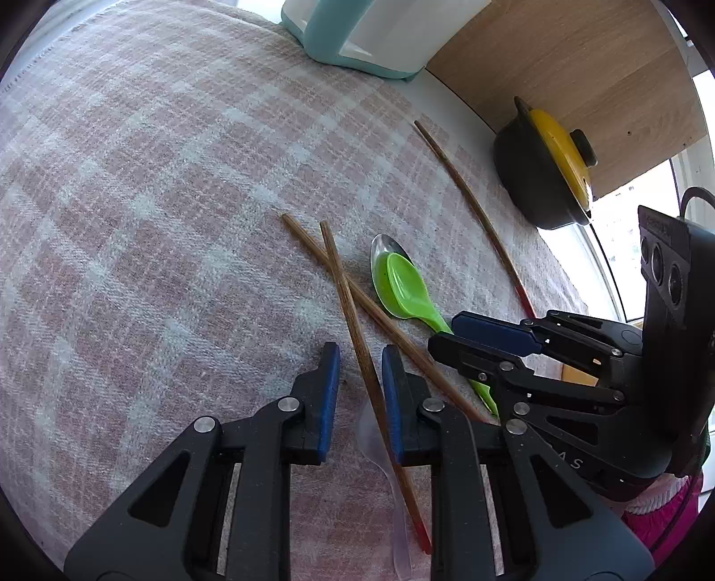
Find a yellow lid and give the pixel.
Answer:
(560, 148)

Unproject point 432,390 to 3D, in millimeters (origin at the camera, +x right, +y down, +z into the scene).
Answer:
(44, 65, 152)

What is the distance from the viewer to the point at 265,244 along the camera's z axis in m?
0.125

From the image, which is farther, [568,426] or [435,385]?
[435,385]

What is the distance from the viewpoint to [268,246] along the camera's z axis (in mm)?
126

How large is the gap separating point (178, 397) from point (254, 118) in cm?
15.5

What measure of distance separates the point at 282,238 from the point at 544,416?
14.3 centimetres

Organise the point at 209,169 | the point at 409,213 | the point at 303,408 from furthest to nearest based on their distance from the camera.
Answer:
1. the point at 409,213
2. the point at 209,169
3. the point at 303,408

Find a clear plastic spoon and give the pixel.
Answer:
(393,483)

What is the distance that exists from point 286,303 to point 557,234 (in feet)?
1.433

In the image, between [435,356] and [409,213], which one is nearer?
[435,356]

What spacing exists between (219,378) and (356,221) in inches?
4.28

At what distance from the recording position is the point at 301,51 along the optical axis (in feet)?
0.574

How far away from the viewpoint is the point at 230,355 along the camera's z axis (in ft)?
0.344

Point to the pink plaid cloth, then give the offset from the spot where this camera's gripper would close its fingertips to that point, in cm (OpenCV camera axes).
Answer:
[157,201], offset (-9.5, -7.3, -3.0)

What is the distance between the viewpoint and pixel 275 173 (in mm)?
137

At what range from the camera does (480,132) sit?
302mm

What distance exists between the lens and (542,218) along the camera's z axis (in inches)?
10.65

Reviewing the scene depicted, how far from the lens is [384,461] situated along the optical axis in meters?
0.125

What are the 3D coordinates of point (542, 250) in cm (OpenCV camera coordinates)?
(23.6, -4.1, 29.4)
